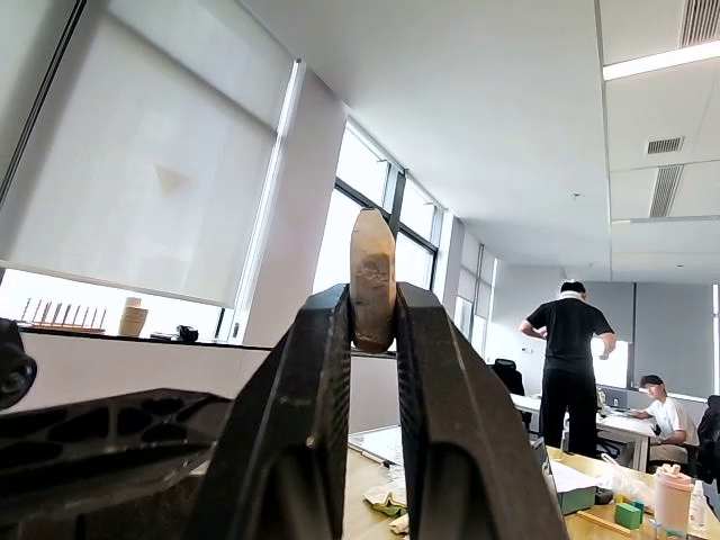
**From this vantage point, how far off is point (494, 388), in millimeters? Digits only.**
62

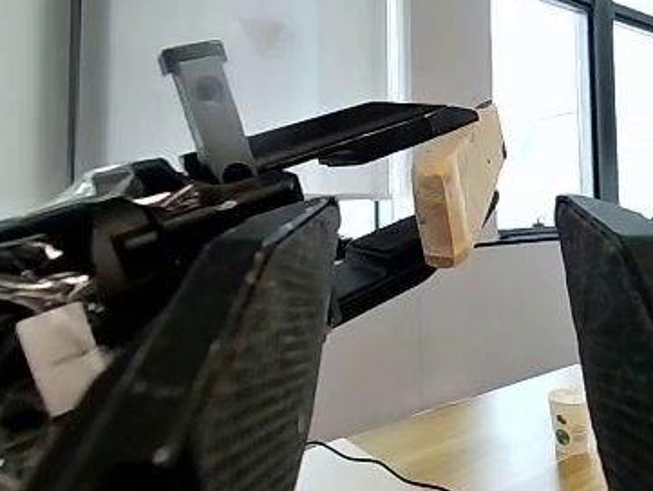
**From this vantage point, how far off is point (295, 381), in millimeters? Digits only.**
81

